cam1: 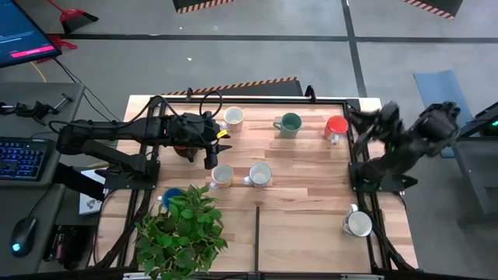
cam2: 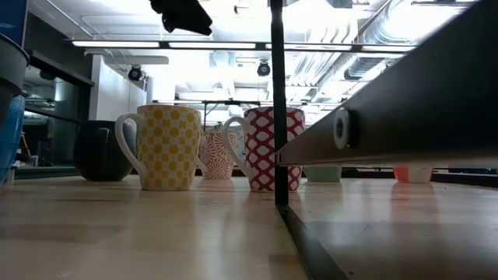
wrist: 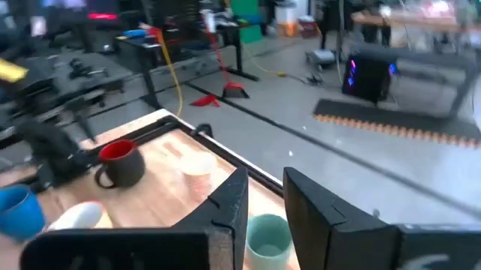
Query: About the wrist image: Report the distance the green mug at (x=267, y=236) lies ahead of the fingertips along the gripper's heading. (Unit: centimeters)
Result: 29cm
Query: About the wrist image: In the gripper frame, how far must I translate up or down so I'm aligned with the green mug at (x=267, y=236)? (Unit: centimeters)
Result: down 31cm
